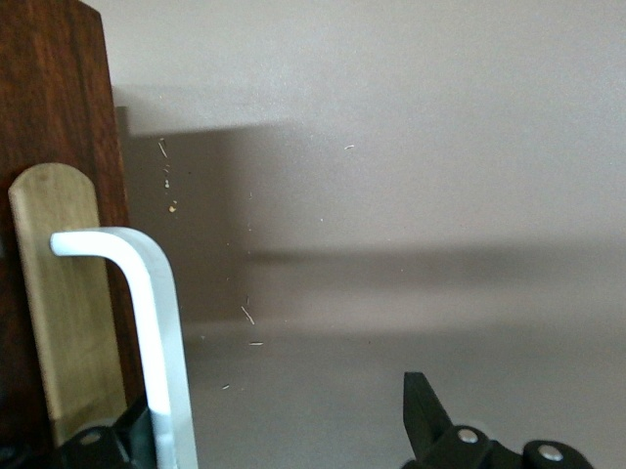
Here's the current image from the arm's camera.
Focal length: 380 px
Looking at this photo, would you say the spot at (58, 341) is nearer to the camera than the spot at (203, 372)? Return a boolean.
True
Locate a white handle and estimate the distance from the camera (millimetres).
(157, 342), 114 mm
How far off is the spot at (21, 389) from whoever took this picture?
116 mm
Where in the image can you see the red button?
No red button in view
